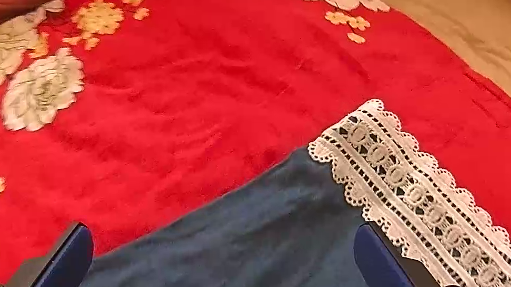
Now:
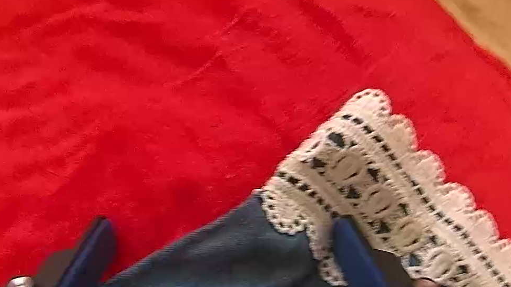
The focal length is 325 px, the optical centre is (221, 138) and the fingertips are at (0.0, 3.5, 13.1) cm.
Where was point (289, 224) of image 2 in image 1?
[321, 157]
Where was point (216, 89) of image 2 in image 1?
[288, 105]
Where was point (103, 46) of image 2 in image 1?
[218, 80]
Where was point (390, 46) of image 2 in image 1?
[393, 77]
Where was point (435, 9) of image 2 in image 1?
[436, 47]
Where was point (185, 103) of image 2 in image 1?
[271, 113]
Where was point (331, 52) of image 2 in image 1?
[355, 83]
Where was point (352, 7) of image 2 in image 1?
[371, 53]
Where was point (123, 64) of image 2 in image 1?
[232, 91]
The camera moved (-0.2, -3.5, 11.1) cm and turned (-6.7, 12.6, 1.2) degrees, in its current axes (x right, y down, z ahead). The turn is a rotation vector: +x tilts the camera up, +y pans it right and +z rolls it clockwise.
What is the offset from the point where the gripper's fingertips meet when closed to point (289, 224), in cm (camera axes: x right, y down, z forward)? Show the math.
Same point in image 1: (321, 157)
Lens distortion: small
Corrected for the turn = (321, 157) rotated by (6.7, -12.6, -1.2) degrees = (247, 118)
Disparity in y = 118 - 224 = -106 px
Pixels from centre = 118 - 138 = -20 px
Depth = (focal length × move down - pixels from centre × move ahead) / disparity = (325 × (-3.5) - (-20) × 11.1) / (-106) = (-1137.5 - (-222)) / (-106) = -915.5 / (-106) = 8.6 cm
Right of the camera = (x - centre x) × depth / focal length = (289 - 221) × 8.6 / 325 = 1.8 cm
Down from the camera = (y - centre y) × depth / focal length = (224 - 138) × 8.6 / 325 = 2.3 cm
From the fingertips = (right, down, depth) - fingertips = (1.8, 2.3, 8.6) - (0.0, 3.5, 13.1) = (1.8, -1.2, -4.5) cm
Would closing now pinch that exact spot? no
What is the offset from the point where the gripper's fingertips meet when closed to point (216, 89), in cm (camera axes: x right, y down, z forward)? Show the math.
Same point in image 1: (288, 105)
Lens distortion: too large to triangulate
Depth ≈ 14.4 cm
Right of the camera = (x - centre x) × depth / focal length = (216 - 221) × 14.4 / 325 = -0.2 cm
Down from the camera = (y - centre y) × depth / focal length = (89 - 138) × 14.4 / 325 = -2.2 cm
From the fingertips = (right, down, depth) - fingertips = (-0.2, -2.2, 14.4) - (0.0, 3.5, 13.1) = (-0.2, -5.7, 1.3) cm
Would closing now pinch that exact spot? no
